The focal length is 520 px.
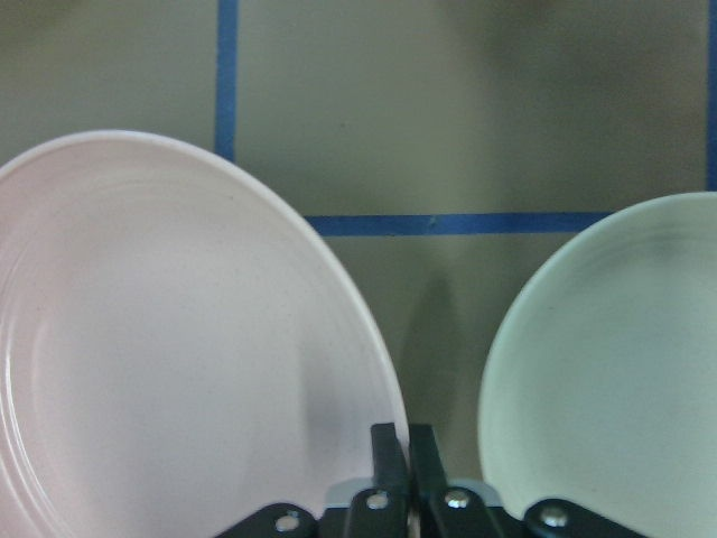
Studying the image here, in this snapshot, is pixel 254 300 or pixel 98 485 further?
pixel 98 485

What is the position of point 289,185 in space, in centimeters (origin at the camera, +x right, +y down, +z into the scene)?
(-3.4, -4.0, 24.3)

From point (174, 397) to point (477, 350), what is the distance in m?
0.134

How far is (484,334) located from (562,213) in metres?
0.067

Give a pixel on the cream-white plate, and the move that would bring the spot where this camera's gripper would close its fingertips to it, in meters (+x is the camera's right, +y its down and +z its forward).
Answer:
(605, 369), offset (0.097, -0.014, 0.072)

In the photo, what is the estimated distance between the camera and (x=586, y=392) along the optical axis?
23.2cm

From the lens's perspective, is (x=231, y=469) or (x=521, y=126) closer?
(x=231, y=469)

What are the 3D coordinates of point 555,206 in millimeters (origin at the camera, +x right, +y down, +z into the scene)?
(90, -30, 243)

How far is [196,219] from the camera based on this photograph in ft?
0.627

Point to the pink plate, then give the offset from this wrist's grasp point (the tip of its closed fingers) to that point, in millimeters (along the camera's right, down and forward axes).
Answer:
(168, 358), offset (-87, -24, 42)

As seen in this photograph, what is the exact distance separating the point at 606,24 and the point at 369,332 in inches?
7.56

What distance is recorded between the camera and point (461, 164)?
0.243m

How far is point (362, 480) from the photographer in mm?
131

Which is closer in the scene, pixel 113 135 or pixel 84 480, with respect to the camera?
pixel 113 135

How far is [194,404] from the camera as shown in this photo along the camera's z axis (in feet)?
0.654

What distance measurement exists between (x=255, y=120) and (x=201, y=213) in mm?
73

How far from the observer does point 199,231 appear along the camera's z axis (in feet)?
0.631

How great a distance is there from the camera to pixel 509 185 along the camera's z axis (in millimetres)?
243

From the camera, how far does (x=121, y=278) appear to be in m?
0.204
